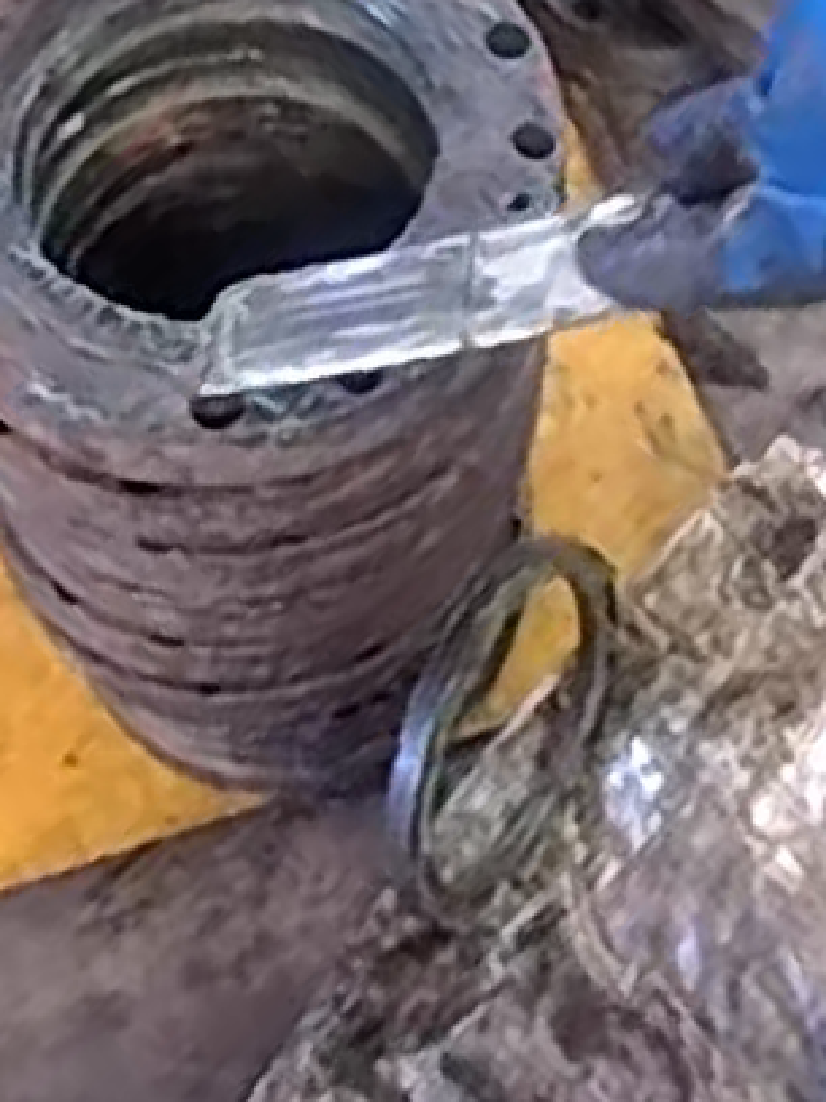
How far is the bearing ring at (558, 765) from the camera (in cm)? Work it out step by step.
Endpoints: (586, 543), (420, 906)
Real size ~ 16.0 cm
Size in the image = sqrt((586 - 420)**2 + (906 - 543)**2) = 399 px
Focal length ~ 1870 px
Distance = focal length * real size / size in the image = 1870 * 16.0 / 399 = 75.0 cm
